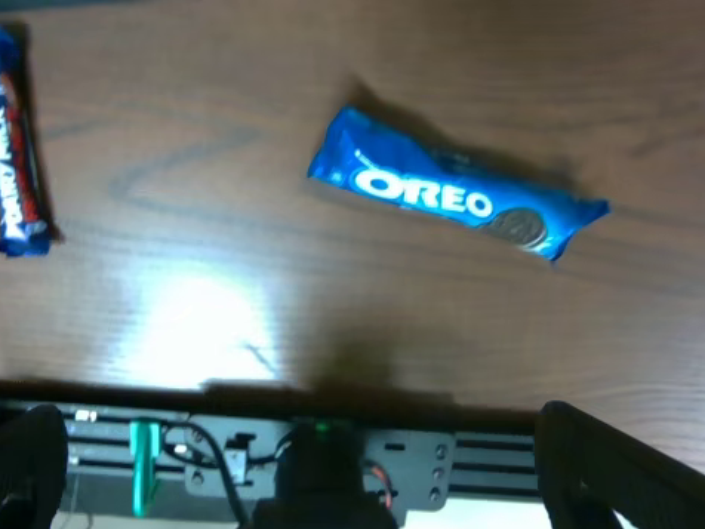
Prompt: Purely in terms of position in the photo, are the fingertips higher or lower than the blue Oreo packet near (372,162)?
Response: Lower

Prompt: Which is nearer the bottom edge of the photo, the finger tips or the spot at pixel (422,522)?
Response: The spot at pixel (422,522)

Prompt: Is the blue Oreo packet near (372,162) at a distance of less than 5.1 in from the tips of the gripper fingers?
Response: No

